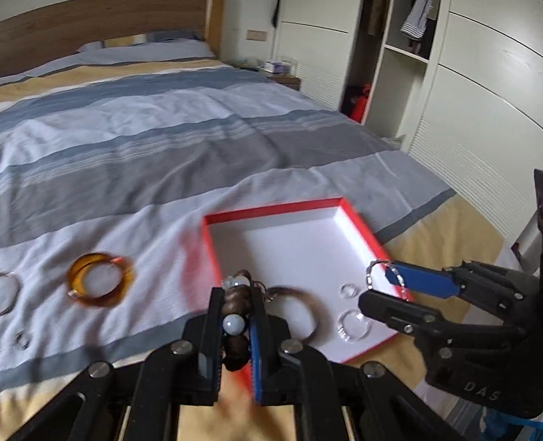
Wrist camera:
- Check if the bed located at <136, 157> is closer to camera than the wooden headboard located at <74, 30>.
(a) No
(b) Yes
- (b) Yes
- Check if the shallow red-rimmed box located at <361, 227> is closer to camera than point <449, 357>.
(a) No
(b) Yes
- (a) No
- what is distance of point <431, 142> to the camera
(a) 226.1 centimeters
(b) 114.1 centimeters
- (b) 114.1 centimeters
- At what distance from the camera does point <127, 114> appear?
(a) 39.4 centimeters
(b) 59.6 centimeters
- (b) 59.6 centimeters
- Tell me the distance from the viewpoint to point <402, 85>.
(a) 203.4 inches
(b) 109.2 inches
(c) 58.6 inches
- (c) 58.6 inches
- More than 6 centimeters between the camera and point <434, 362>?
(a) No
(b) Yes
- (b) Yes
